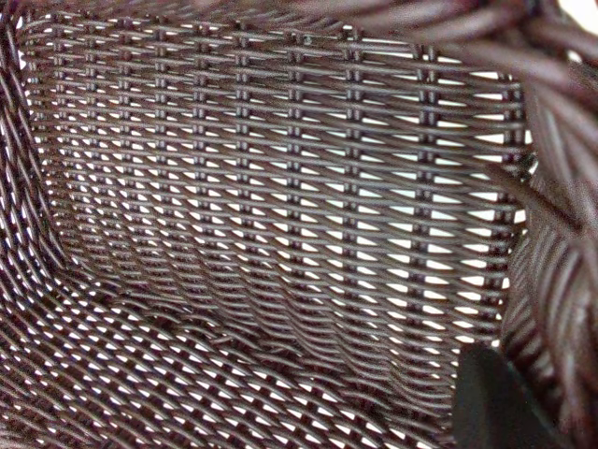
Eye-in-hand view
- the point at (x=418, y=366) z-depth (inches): 8.2
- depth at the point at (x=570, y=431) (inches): 4.0
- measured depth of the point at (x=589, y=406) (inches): 3.9
